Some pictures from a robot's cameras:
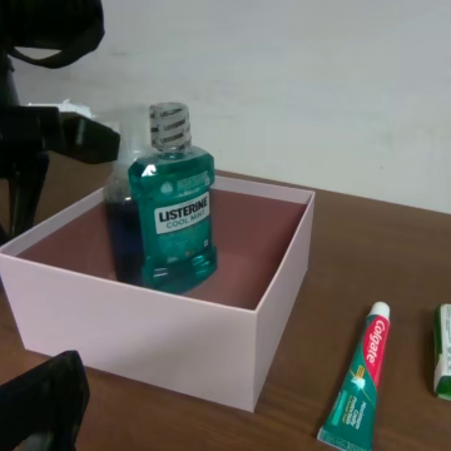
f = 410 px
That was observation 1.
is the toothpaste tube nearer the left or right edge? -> right
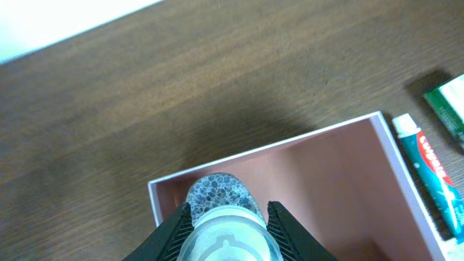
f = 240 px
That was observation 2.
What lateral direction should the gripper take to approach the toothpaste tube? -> right
